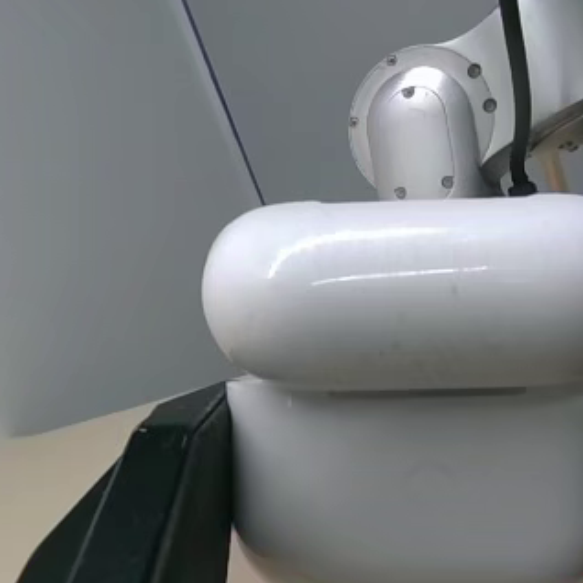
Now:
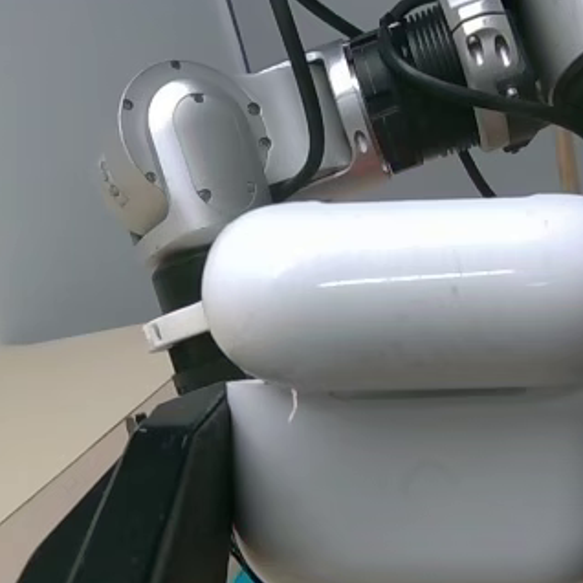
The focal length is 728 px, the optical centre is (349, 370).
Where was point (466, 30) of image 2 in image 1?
moved
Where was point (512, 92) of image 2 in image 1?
moved
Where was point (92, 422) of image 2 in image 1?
hidden
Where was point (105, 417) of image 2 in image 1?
hidden
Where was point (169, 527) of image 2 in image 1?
on the gripper
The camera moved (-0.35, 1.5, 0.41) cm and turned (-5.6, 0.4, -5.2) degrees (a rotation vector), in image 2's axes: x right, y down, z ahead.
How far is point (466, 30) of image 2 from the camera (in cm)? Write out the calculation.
Same point in image 1: it moved, so can't triangulate
Estimated depth ≈ 26.3 cm
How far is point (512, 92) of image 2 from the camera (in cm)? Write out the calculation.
Same point in image 1: it moved, so can't triangulate
Estimated depth ≈ 27.0 cm
